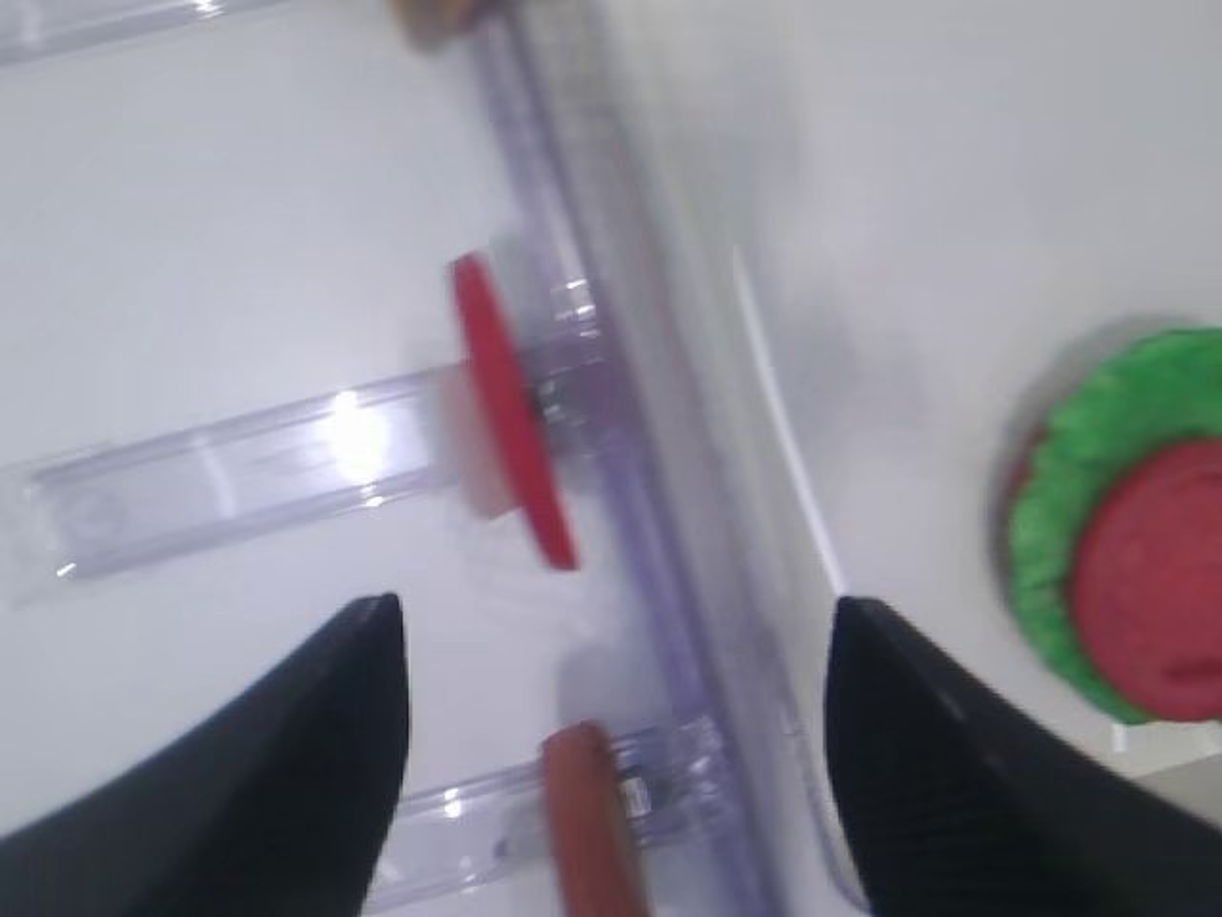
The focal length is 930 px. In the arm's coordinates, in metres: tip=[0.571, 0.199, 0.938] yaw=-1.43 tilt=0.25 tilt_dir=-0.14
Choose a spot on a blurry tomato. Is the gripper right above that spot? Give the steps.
Blurry tomato: pixel (514, 413)
Spot straight below the gripper: (574, 439)
Offset right in the picture ~ -0.015 m
Offset up in the picture ~ 0.018 m
Picture right, in the arm's axes = (cos(yaw), sin(yaw)) = (cos(-1.43), sin(-1.43)) = (0.140, -0.990)
Picture up, in the arm's axes = (-sin(yaw), cos(yaw)) = (0.990, 0.140)
Move = offset right * picture right + offset up * picture up = -0.015 * (0.140, -0.990) + 0.018 * (0.990, 0.140) = (0.016, 0.017) m
Target = tip + move = (0.571, 0.199) + (0.016, 0.017) = (0.587, 0.216) m
Length of the move = sqrt(0.016**2 + 0.017**2) = 0.023 m
Lined up (within 0.02 m)? 0.023 >= 0.02, so no
